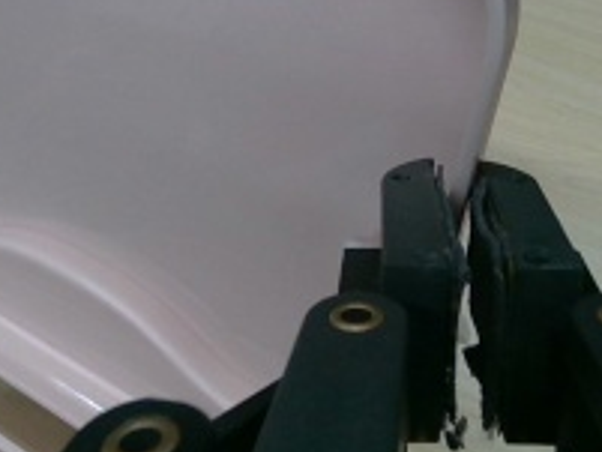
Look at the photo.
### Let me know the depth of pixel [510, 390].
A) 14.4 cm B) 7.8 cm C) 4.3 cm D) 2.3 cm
B

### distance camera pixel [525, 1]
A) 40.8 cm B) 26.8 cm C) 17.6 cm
A

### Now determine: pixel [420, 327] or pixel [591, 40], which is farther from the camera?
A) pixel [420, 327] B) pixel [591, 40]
B

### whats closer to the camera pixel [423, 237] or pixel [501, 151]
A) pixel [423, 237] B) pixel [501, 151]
A

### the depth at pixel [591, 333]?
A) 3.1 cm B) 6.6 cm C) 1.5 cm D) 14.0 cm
B

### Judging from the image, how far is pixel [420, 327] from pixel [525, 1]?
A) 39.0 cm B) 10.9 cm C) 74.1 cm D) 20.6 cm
A

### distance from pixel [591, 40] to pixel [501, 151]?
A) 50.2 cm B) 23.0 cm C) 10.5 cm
C

